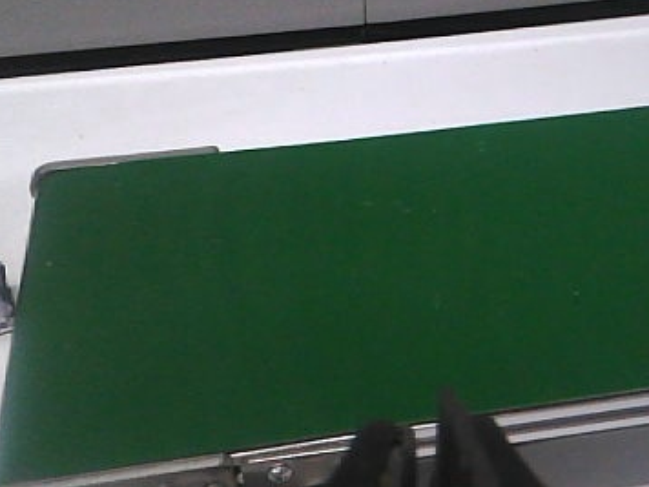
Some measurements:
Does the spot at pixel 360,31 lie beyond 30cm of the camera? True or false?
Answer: True.
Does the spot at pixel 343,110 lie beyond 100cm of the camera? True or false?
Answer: False.
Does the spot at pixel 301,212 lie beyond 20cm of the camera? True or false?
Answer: True.
